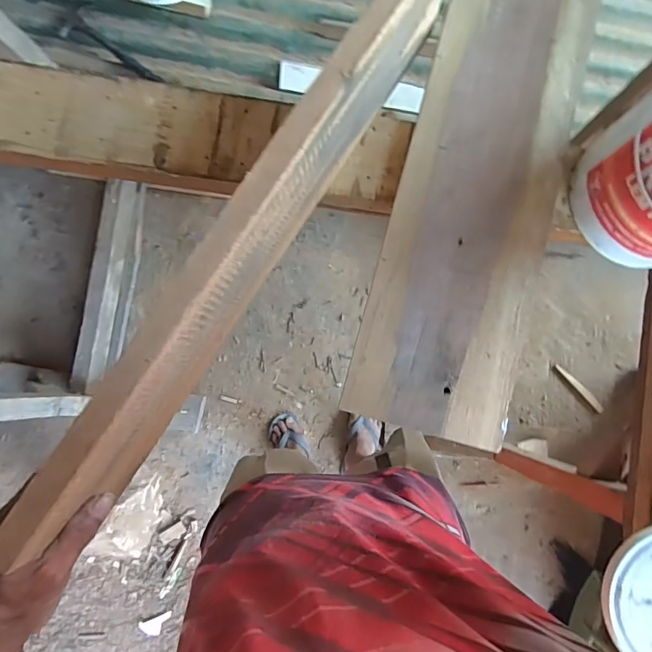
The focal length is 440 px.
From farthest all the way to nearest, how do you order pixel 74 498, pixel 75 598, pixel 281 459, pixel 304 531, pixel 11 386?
pixel 11 386, pixel 75 598, pixel 281 459, pixel 304 531, pixel 74 498

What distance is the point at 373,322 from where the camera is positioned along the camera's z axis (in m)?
0.475

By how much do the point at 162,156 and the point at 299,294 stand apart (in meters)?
0.885

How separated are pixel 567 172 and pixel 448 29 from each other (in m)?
0.221

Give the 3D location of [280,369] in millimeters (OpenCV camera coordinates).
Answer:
(-132, 138, 1381)

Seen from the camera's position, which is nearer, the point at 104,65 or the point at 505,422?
the point at 505,422

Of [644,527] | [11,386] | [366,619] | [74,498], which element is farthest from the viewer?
[11,386]

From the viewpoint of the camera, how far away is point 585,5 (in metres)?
0.529

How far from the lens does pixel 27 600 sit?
1.106 ft

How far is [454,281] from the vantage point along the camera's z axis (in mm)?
482

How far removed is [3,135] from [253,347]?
898 millimetres

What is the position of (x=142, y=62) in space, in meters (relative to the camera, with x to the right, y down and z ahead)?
(-0.470, -0.688, 1.234)

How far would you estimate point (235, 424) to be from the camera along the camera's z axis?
1367 millimetres

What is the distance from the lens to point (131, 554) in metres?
1.258

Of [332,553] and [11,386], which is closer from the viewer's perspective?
[332,553]

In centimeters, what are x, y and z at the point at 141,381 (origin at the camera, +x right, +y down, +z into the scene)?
(-13.7, 4.3, 34.4)

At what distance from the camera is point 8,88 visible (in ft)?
1.802

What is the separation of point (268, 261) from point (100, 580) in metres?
1.244

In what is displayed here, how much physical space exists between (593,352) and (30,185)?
6.085 ft

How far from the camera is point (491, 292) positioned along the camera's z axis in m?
0.476

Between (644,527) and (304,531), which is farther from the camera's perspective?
(644,527)

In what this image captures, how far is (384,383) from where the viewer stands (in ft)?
1.527

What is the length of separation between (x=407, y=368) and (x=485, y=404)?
0.308ft
